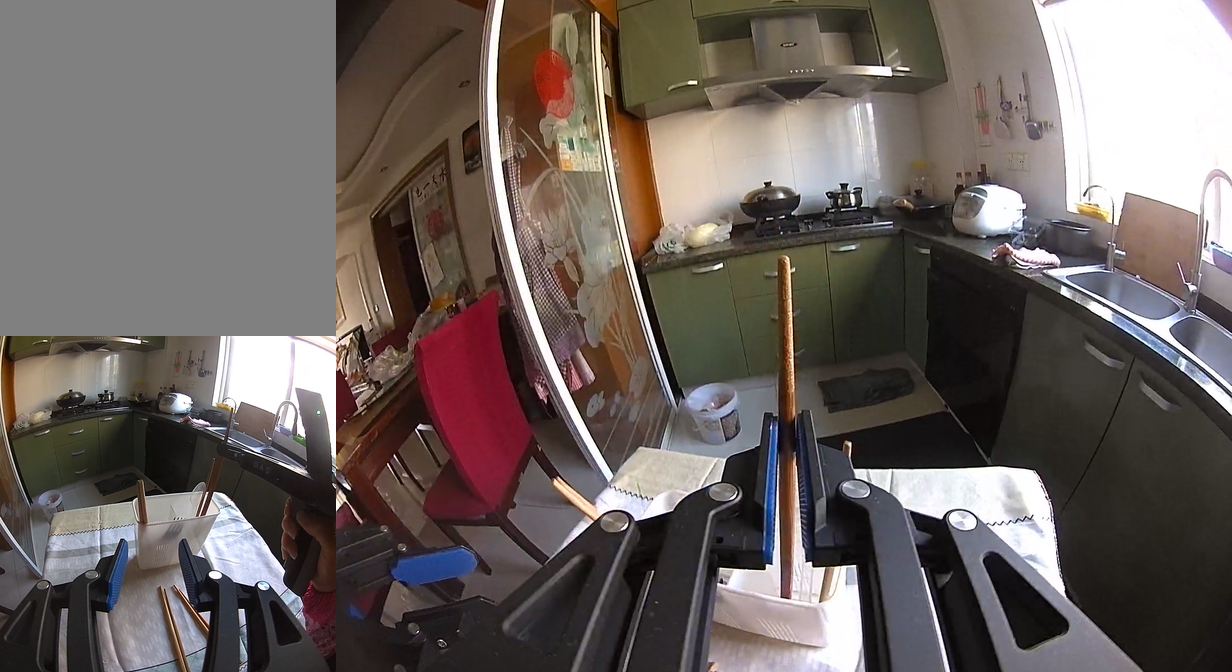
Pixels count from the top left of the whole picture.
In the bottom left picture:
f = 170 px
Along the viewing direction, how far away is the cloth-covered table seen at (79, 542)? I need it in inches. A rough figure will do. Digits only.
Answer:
14
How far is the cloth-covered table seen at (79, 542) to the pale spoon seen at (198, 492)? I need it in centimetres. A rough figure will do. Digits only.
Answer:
30
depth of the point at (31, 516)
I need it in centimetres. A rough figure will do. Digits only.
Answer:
118
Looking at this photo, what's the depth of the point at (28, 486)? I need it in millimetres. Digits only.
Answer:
1200
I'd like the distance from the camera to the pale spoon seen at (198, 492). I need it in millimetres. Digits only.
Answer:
306
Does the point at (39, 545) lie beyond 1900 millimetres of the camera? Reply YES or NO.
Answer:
NO
